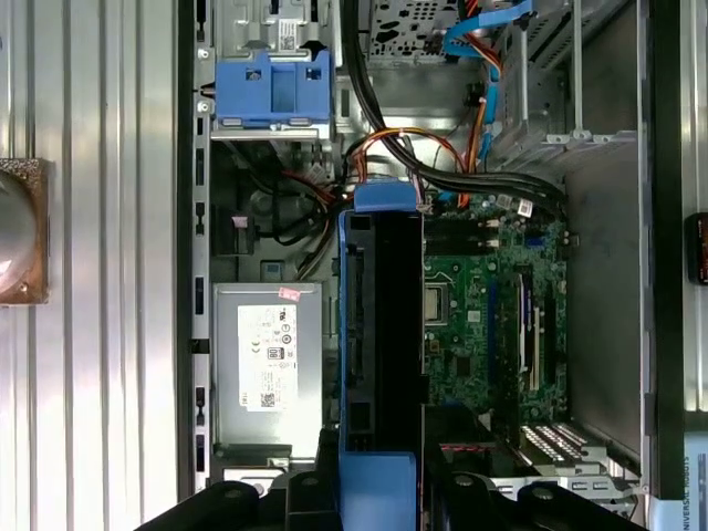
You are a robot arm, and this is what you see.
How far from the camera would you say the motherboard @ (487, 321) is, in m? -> 0.461 m
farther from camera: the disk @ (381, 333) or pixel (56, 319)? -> pixel (56, 319)
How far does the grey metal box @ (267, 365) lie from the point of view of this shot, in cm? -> 31.9 cm
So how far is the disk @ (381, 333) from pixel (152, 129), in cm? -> 45.4 cm
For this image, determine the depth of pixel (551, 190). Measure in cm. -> 40.1 cm
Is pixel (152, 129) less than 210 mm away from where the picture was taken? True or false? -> false
